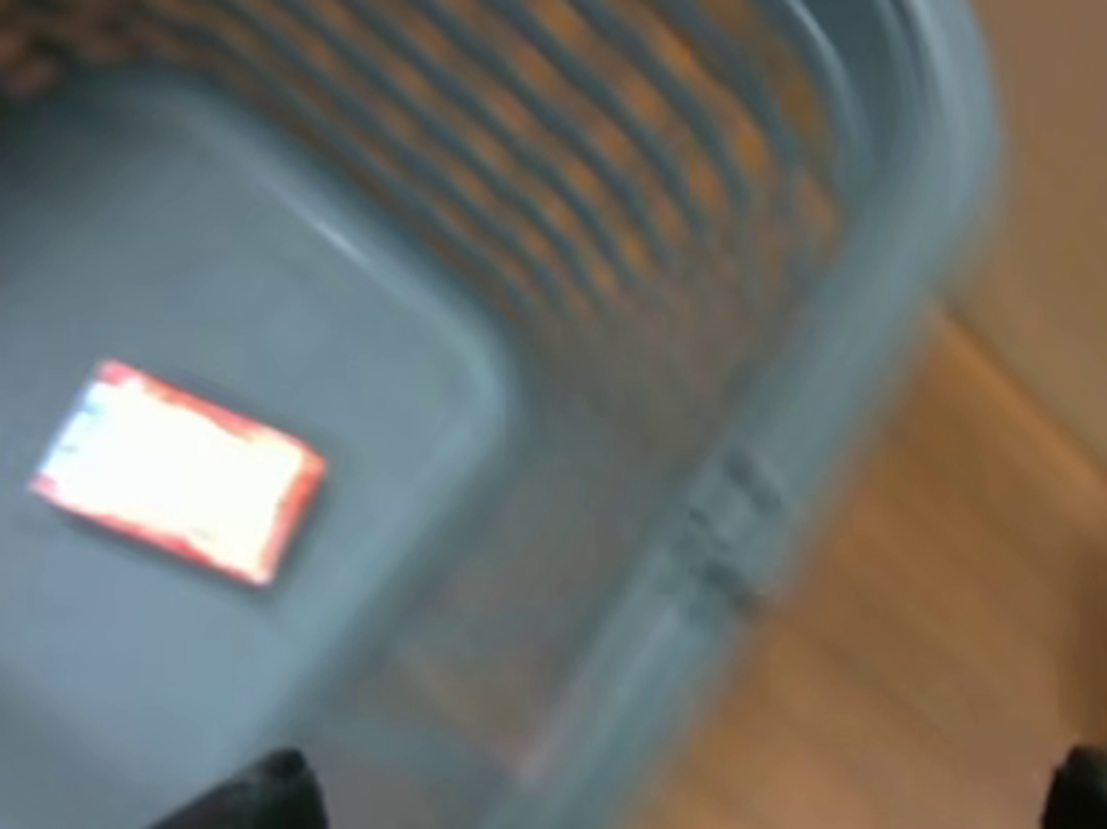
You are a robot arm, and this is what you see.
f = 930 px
**Question:** From this photo, how wide is the red packet at (164, 467)?
(1) 2.7 cm
(2) 5.7 cm
(3) 12.1 cm
(4) 1.2 cm
**Answer:** (2) 5.7 cm

**Question:** For this image, determine the depth of the red packet at (164, 467).
(1) 48.6 cm
(2) 34.7 cm
(3) 24.7 cm
**Answer:** (2) 34.7 cm

